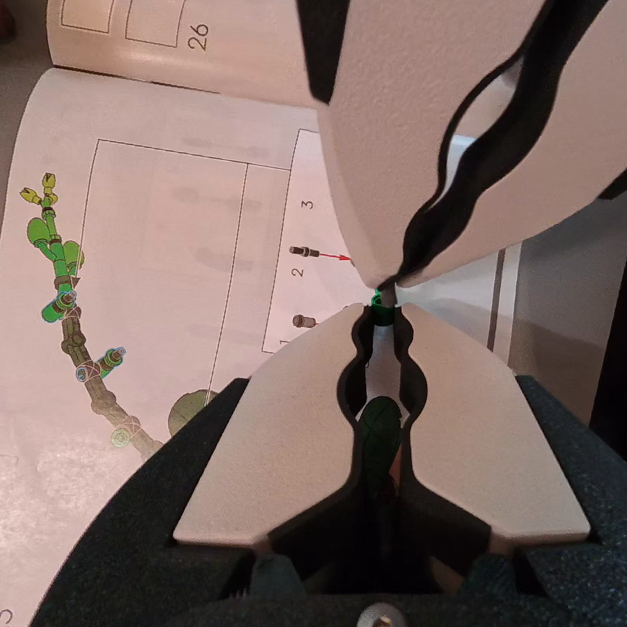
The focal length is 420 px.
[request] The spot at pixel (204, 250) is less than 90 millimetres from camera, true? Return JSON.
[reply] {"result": false}
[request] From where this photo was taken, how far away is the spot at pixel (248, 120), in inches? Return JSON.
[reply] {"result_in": 6.5}
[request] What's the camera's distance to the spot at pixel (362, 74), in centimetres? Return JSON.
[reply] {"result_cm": 7.0}
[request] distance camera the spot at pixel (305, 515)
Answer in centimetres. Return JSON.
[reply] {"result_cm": 6.6}
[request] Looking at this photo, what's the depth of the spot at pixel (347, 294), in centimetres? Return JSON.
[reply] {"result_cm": 15.0}
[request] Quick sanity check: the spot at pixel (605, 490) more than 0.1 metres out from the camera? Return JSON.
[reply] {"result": false}
